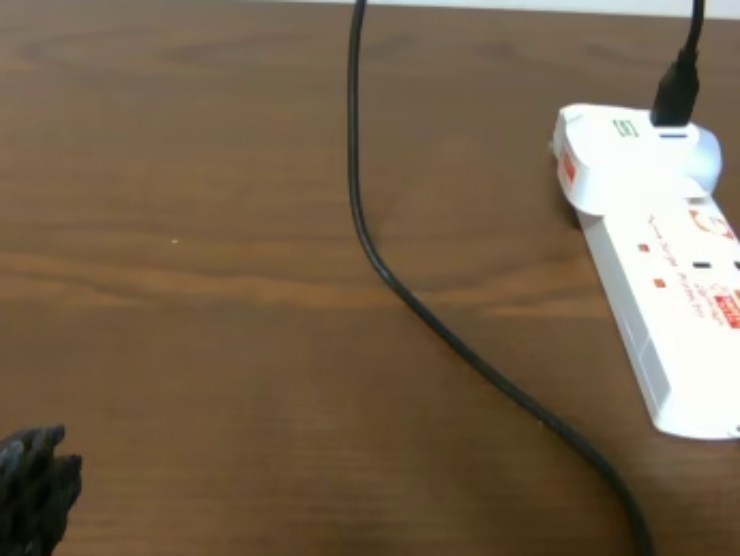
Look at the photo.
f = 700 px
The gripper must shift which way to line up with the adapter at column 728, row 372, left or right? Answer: right
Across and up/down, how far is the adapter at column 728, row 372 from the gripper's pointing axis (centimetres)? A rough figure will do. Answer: 11 centimetres right, then 7 centimetres down
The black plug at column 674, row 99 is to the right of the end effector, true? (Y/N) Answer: Y
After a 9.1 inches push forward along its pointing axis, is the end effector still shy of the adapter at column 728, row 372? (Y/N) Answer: N
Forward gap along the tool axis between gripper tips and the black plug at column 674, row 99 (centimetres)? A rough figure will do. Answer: 23 centimetres
